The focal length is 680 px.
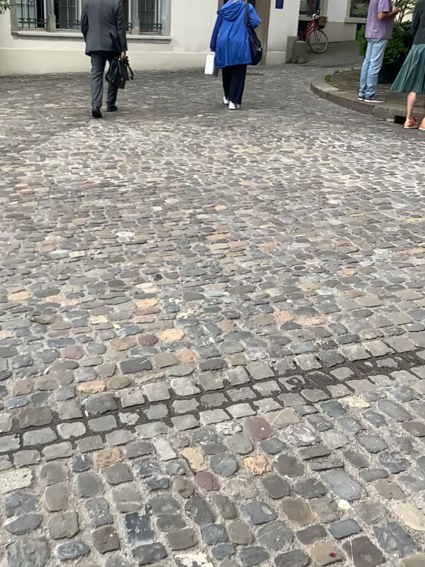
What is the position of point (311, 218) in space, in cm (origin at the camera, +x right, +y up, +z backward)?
(66, 43, -448)

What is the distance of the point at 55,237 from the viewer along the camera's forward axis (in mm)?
4068

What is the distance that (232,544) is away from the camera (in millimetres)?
1836

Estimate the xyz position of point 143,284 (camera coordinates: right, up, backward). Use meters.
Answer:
(-0.35, -0.01, -3.43)

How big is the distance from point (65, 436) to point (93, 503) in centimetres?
36

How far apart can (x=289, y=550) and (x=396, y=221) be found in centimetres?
302

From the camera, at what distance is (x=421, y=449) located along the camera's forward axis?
223 centimetres

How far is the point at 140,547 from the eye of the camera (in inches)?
71.6

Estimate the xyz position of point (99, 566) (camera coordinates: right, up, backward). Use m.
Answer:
(-0.29, -0.72, -1.76)

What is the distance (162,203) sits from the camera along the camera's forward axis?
4.77 metres

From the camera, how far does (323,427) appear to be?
7.72 feet

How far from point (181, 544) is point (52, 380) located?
1.00 m

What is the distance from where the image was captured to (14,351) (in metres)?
2.80

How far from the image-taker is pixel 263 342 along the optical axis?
292 cm

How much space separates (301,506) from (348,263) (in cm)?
200

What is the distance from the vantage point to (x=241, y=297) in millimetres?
3317

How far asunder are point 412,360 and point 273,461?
0.92 m

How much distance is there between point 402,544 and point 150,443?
0.85 metres
